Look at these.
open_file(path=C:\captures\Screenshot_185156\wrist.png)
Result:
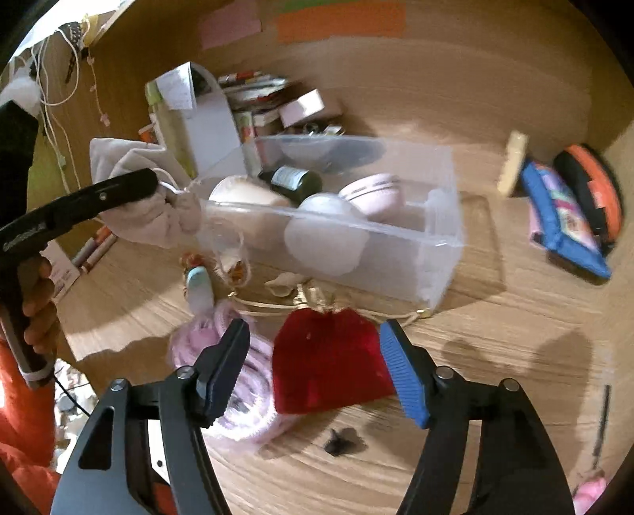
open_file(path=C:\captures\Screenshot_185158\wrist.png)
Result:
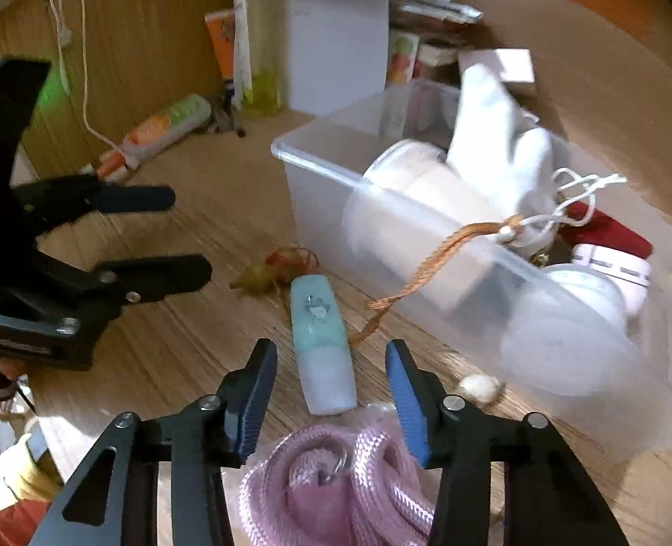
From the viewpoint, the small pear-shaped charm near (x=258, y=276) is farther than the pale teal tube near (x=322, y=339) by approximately 0.028 m.
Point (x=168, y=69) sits 0.233 m from the camera.
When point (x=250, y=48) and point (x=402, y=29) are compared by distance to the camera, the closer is point (x=402, y=29).
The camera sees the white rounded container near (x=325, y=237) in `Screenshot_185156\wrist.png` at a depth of 0.169 m.
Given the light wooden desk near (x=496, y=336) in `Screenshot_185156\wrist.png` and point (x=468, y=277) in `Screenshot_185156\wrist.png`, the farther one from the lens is point (x=468, y=277) in `Screenshot_185156\wrist.png`.
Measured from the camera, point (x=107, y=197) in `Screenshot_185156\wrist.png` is 0.100 m away.
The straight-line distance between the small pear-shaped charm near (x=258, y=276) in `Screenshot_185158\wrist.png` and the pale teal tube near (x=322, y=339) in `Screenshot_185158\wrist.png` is 0.053 m.
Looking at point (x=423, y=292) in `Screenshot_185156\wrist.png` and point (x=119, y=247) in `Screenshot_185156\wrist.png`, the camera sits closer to point (x=423, y=292) in `Screenshot_185156\wrist.png`.
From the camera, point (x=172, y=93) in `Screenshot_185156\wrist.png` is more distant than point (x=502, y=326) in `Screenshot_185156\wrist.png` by 0.100 m.
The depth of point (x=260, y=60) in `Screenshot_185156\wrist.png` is 0.311 m.
